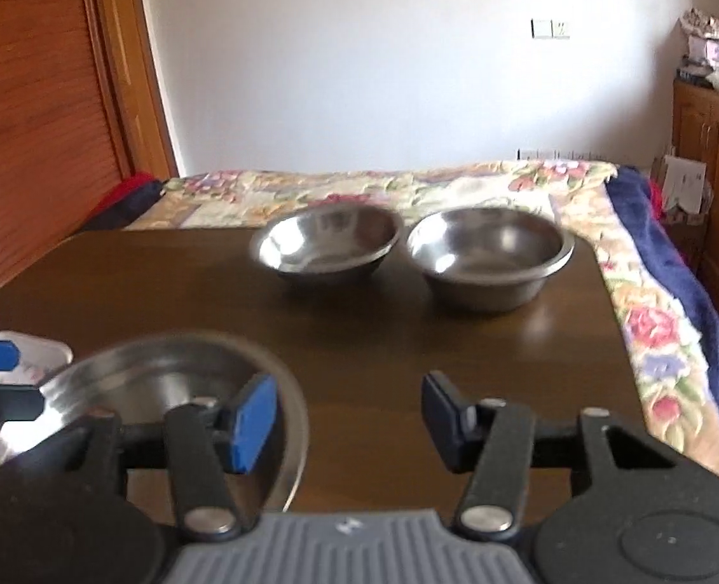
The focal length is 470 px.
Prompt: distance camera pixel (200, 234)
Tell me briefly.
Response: Measured from the camera, pixel (200, 234) is 54.5cm away.

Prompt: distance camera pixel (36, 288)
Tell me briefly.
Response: Measured from the camera, pixel (36, 288) is 48.0cm away.

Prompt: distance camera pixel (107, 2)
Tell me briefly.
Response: Measured from the camera, pixel (107, 2) is 116.0cm away.

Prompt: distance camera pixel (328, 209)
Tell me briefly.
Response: Measured from the camera, pixel (328, 209) is 44.4cm away.

